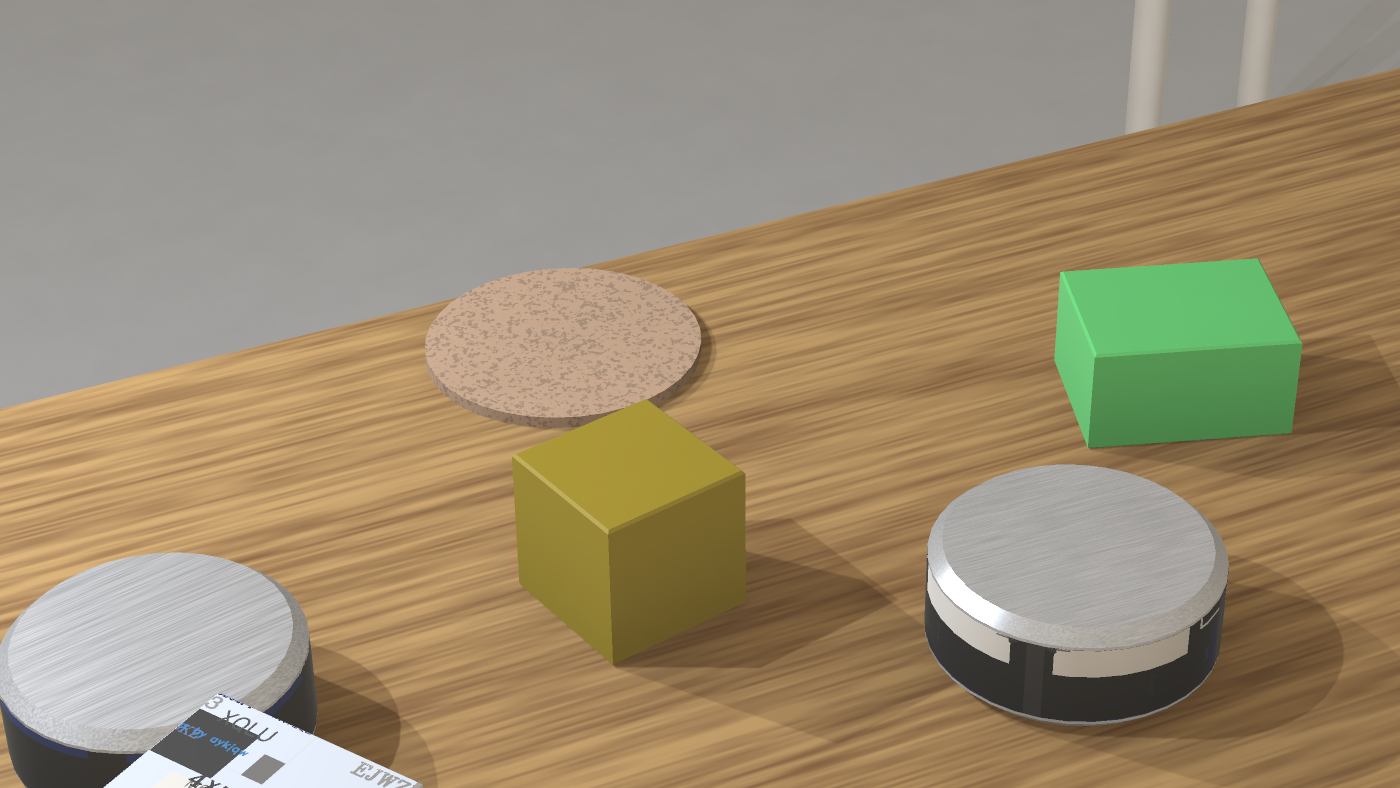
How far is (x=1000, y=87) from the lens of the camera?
280.1cm

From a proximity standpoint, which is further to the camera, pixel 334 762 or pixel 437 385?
pixel 437 385

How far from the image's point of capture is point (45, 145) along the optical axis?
2.729 metres

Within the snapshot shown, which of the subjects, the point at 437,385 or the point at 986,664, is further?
the point at 437,385

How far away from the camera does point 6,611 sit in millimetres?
860

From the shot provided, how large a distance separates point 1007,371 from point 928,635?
15.2 cm

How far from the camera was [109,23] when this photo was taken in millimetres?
2939

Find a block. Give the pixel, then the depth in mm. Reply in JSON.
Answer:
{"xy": [630, 529], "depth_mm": 813}

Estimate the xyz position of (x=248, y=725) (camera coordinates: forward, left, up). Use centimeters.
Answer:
(68.7, 10.7, -7.8)

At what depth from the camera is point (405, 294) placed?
250.0cm

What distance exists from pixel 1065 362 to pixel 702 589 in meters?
0.170

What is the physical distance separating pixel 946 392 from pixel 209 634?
0.274m

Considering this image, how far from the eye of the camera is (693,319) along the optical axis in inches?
38.64

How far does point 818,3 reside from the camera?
295.6 cm

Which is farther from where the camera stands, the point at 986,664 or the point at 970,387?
the point at 970,387

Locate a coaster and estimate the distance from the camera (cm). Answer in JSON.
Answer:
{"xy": [562, 346], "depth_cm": 96.8}

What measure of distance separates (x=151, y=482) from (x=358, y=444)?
66 mm

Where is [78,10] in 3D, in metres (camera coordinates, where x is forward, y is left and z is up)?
(2.964, 0.634, 0.391)

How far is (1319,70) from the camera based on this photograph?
282.2cm
